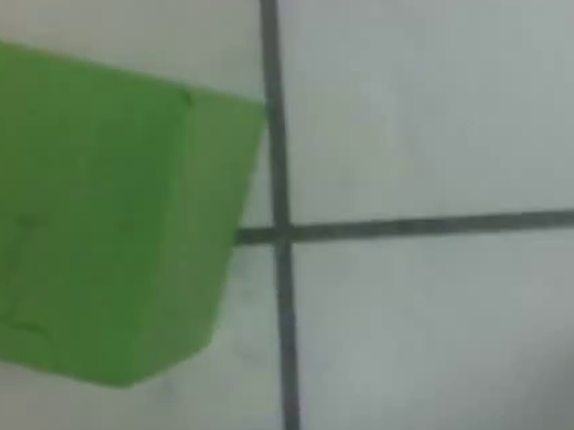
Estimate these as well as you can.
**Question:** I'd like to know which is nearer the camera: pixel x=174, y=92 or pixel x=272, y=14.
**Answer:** pixel x=174, y=92

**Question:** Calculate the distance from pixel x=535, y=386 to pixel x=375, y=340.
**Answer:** 2.3 cm

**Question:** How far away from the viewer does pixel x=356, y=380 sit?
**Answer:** 16.5 cm

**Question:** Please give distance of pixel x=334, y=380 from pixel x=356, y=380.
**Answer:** 0.3 cm

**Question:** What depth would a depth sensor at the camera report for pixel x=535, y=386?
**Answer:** 16.0 cm

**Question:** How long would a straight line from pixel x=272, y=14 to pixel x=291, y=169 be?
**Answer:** 2.1 cm

